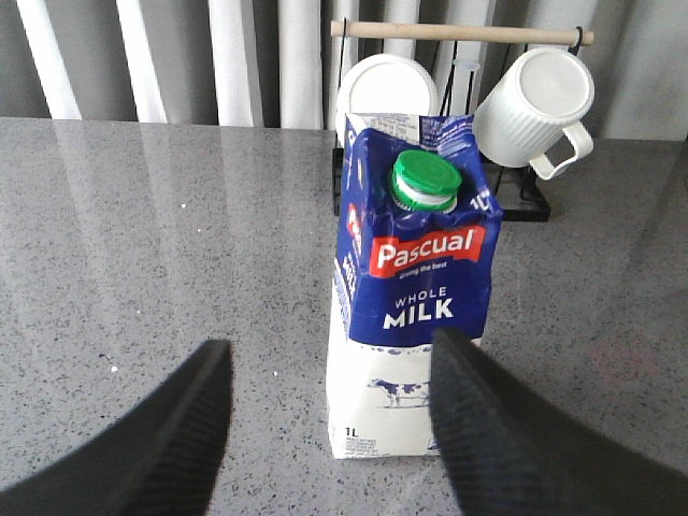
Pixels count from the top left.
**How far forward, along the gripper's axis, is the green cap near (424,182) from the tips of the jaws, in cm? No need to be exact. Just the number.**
12

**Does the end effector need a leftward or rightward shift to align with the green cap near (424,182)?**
right

